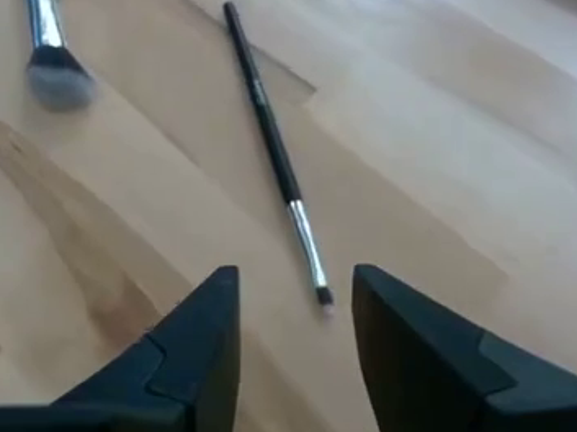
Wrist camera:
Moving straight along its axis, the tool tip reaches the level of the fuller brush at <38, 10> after 0.15 m.
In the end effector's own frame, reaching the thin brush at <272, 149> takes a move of 0.00 m left, 0.00 m up and 0.10 m forward.
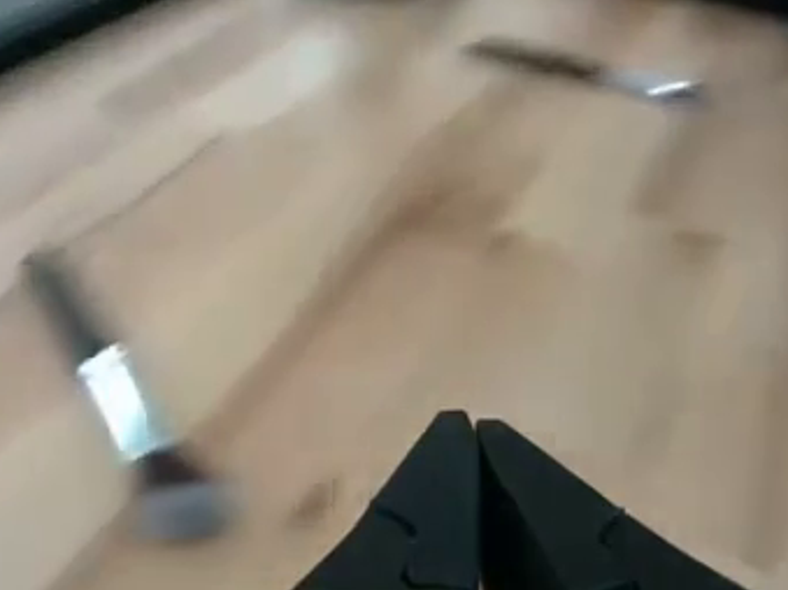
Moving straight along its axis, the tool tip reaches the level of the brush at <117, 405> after 0.12 m.
